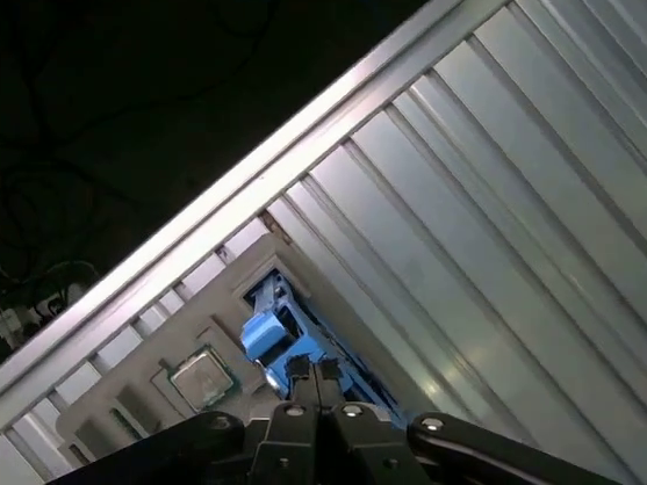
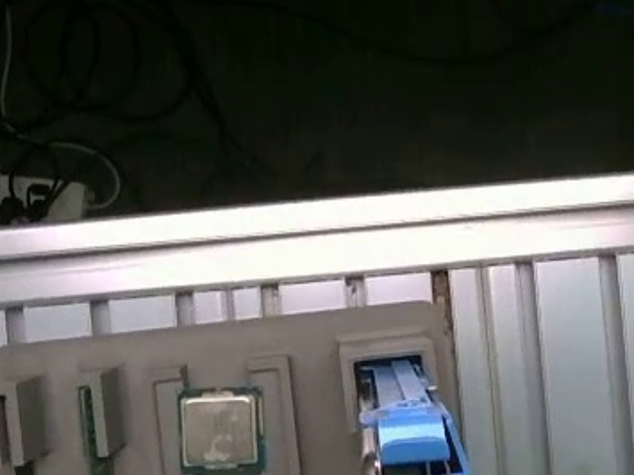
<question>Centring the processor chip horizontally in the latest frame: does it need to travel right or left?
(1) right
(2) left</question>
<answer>(1) right</answer>
